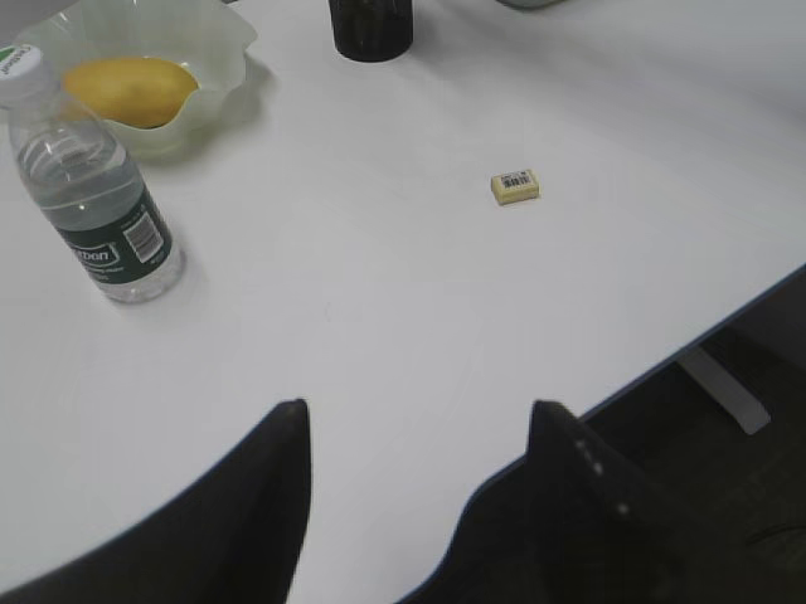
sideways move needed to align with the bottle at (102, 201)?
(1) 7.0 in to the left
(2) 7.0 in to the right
(1)
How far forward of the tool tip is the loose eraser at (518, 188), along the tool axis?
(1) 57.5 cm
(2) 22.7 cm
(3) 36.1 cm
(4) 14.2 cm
(3)
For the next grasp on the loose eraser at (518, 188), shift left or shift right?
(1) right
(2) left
(1)
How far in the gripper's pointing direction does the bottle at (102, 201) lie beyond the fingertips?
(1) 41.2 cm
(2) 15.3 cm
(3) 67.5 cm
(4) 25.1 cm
(4)
